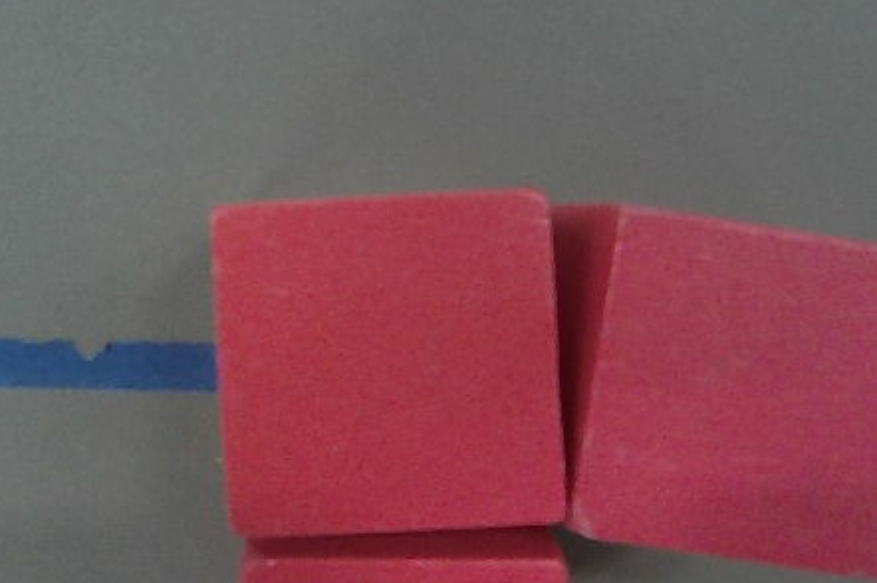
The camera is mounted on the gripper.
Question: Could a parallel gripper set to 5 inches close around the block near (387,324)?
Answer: Yes.

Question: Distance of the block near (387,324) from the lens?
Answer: Looks like 5.5 inches.

